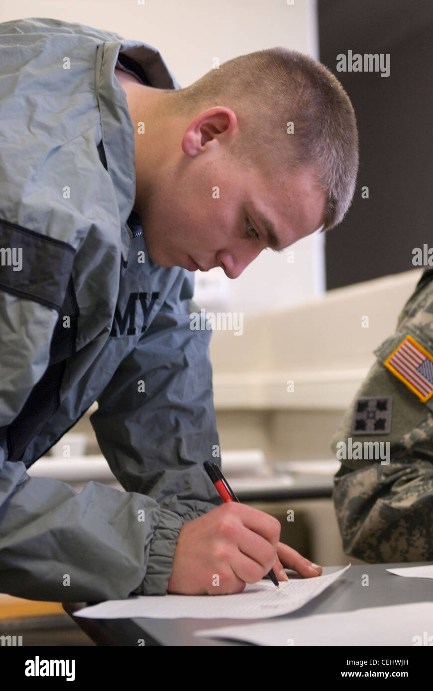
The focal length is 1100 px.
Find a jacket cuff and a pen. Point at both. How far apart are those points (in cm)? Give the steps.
Jacket cuff: pixel (161, 554), depth ≈ 106.5 cm
Pen: pixel (228, 497), depth ≈ 116.4 cm
Gap in the image plane ≈ 7.9 cm
Depth gap = 116.4 − 106.5 = 9.9 cm
Total distance = √(gap in the image plane² + depth gap²) = √(7.9² + 9.9²) = 12.7 cm
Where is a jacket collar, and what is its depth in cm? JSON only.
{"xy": [122, 120], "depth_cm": 112.6}
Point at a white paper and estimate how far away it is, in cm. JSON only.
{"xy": [217, 605], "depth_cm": 99.2}
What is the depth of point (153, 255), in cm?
128.1
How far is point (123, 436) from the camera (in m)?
1.353
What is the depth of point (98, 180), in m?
1.069
